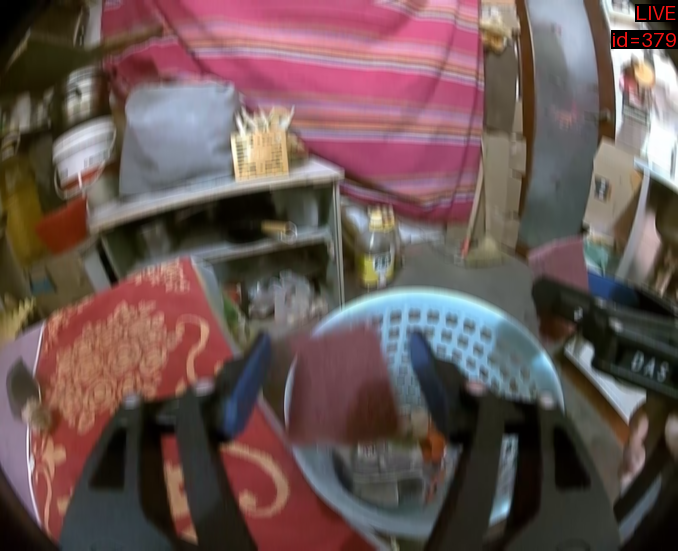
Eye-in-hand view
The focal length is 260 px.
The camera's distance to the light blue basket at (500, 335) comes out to 24.7 cm.
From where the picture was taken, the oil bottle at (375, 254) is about 105.4 cm away.
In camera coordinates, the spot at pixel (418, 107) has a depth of 98.8 cm.
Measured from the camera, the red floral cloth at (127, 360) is 21.5 cm away.
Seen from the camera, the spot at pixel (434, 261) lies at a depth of 134.6 cm.
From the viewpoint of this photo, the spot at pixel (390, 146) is 104.9 cm away.
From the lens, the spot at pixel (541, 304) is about 11.5 cm away.
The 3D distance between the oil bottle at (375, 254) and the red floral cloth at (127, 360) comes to 94.1 cm.
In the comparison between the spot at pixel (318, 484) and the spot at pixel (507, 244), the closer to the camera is the spot at pixel (318, 484).
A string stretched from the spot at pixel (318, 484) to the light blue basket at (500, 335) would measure 23.9 cm.
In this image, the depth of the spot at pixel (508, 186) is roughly 126.4 cm.
